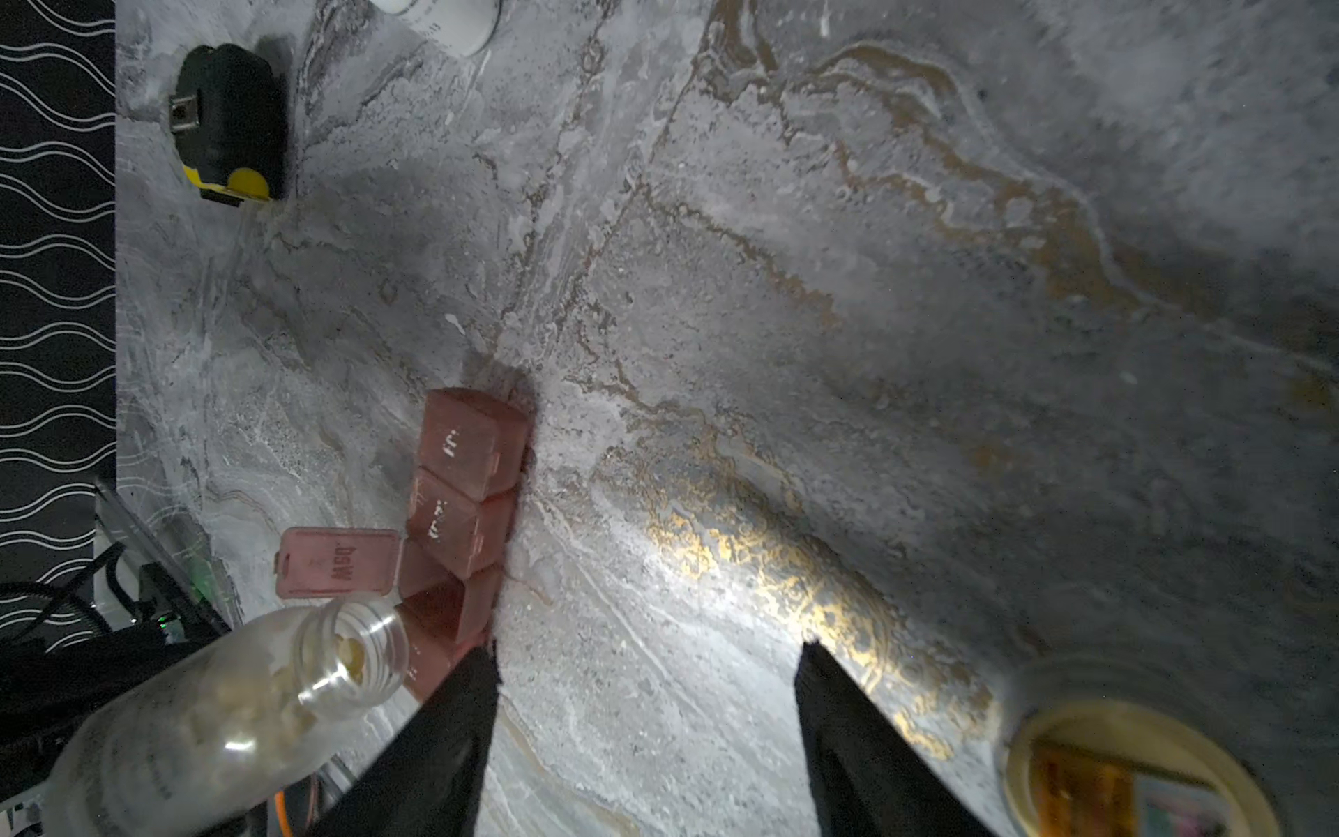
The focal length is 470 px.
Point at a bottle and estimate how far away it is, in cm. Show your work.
Position in the image: (220, 730)
Edges: (185, 660), (264, 798)
Size in pixels = sqrt((264 - 185)^2 + (798 - 660)^2) = 159 px
Real size ≈ 4.7 cm
Depth = focal length * real size / size in pixels = 470 * 4.7 / 159 = 13.9 cm
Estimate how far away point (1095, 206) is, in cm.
9.4
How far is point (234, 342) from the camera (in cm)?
31.7
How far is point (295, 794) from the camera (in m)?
0.262
